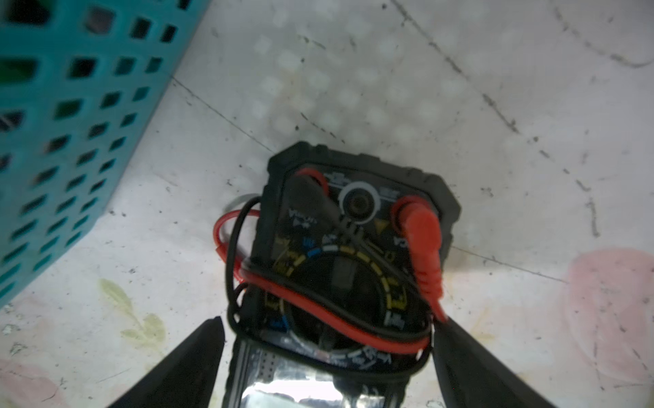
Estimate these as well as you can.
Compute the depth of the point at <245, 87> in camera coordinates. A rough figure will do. 9 centimeters
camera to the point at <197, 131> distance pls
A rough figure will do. 10 centimeters
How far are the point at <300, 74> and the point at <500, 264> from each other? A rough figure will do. 12 centimeters
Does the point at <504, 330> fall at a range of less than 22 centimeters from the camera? yes
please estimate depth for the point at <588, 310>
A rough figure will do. 11 centimeters
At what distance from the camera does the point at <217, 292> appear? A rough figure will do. 13 centimeters
